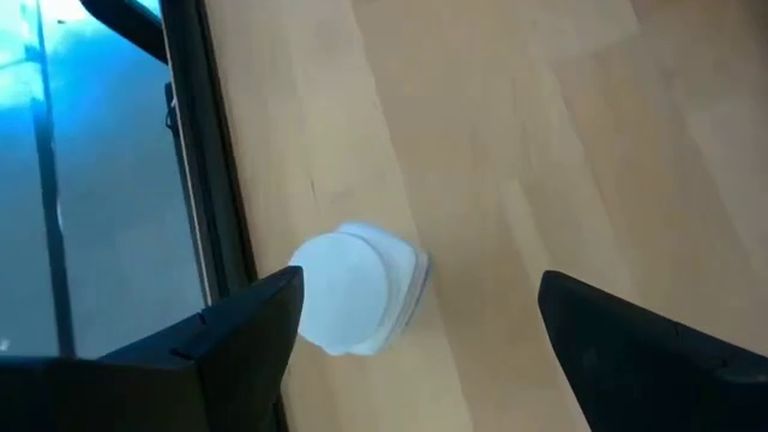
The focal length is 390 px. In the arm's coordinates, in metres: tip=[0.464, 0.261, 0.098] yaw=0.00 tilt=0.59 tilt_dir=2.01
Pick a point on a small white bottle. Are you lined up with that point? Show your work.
Small white bottle: at (357, 292)
Going straight down, the gripper lands at: (459, 289)
Error right in the picture ≈ -0.025 m
Error up in the picture ≈ -0.001 m
Picture right, in the arm's axes = (cos(yaw), sin(yaw)) = (cos(0.00), sin(0.00)) = (1.000, 0.000)
Picture up, in the arm's axes = (-sin(yaw), cos(yaw)) = (0.000, 1.000)
Move = error right × picture right + error up × picture up = -0.025 × (1.000, 0.000) + (-0.001) × (0.000, 1.000) = (-0.025, -0.001) m
Target = tip + move = (0.464, 0.261) + (-0.025, -0.001) = (0.439, 0.260) m
Length of the move = √((-0.025)² + (-0.001)²) = 0.025 m
Lined up (within 0.02 m)? 0.025 ≥ 0.02, so no
